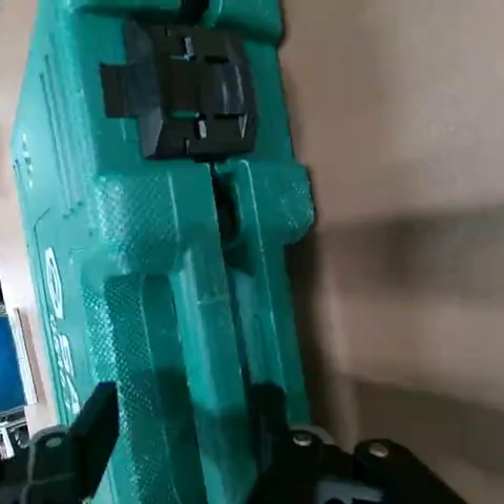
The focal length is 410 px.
[INFO] breadth of the dark latch: 54 mm
[INFO] the dark latch depth (from camera): 138 mm
